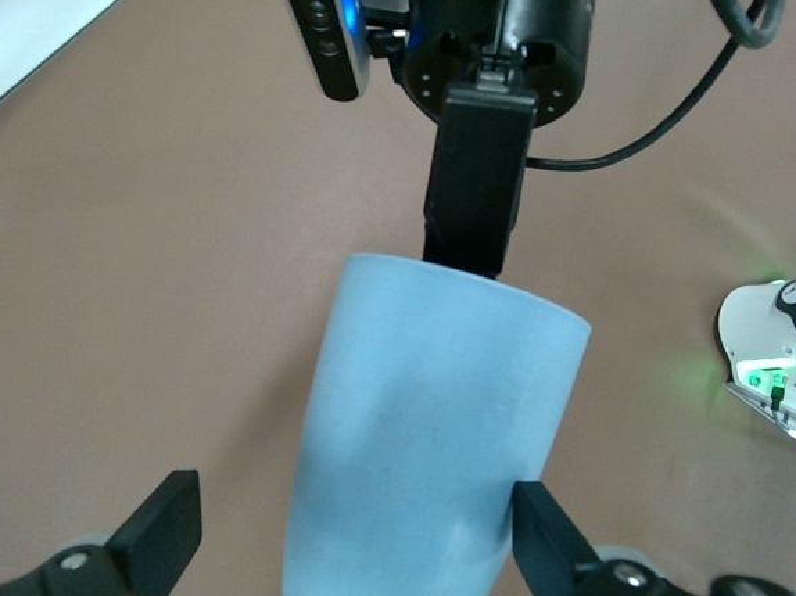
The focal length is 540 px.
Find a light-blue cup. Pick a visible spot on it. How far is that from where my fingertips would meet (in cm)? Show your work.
Where the fingertips would meet: pixel (357, 505), depth ~ 16.4 cm
Light-blue cup: pixel (447, 369), depth ~ 14.1 cm
Forward = object depth - fingertip depth = 14.1 - 16.4 = -2.3 cm
Right of the fingertips ~ 2.5 cm
Down from the fingertips ~ -4.5 cm
Straight-line distance = sqrt(forward**2 + right**2 + down**2) = sqrt((-2.3)**2 + 2.5**2 + (-4.5)**2) = 5.6 cm
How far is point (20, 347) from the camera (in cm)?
58.6
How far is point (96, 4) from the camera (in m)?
0.699
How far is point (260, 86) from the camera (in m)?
0.721
